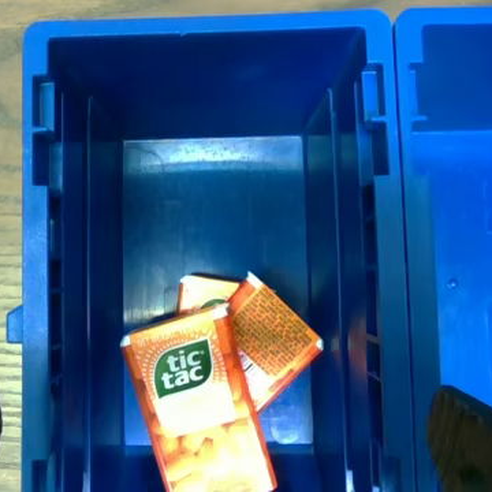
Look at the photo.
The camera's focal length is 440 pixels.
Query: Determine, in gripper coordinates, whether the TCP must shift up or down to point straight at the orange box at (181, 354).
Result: down
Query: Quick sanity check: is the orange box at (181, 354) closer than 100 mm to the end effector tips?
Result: yes
